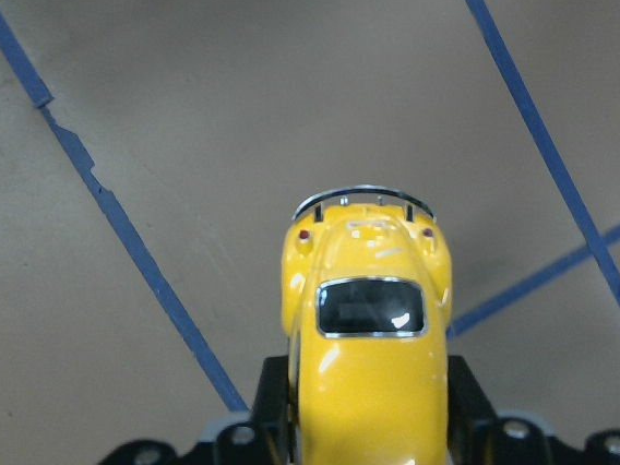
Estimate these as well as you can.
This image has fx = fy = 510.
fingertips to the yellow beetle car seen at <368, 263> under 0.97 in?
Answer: no
